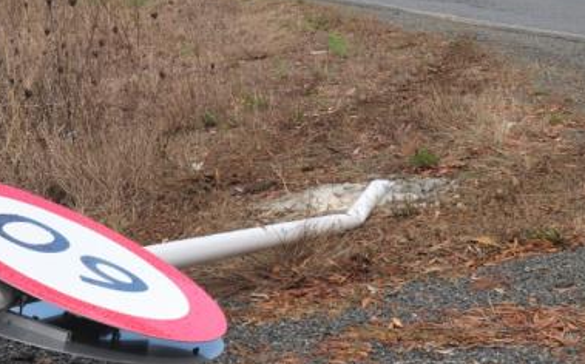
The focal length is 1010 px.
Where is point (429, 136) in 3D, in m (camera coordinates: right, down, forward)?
(0.92, -0.31, 6.83)

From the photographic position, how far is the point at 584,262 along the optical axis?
14.0 ft

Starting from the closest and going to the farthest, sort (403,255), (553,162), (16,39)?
1. (403,255)
2. (553,162)
3. (16,39)

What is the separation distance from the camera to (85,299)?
2.87 metres

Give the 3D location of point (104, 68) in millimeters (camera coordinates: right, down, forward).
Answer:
(-1411, -850, 7539)

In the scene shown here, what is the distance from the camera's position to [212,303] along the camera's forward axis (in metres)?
3.46

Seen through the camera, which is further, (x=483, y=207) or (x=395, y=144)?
(x=395, y=144)

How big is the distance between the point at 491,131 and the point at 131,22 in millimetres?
4473

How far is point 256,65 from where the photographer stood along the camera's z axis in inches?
393

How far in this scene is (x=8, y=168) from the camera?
605 cm

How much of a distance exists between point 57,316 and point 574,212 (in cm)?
284

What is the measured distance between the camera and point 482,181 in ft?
19.1

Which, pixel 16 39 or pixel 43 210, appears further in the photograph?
pixel 16 39

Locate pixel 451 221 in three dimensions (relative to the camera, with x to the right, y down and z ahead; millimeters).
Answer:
(807, 199, 5171)

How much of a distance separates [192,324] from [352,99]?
524cm

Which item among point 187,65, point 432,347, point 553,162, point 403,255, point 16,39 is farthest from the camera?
point 187,65

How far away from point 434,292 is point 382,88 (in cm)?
443

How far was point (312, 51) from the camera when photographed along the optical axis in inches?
408

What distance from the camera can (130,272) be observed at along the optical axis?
133 inches

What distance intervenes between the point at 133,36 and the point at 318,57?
74.7 inches

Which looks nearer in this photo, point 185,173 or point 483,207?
point 483,207

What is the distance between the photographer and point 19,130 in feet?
20.6

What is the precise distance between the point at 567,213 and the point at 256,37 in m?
6.84
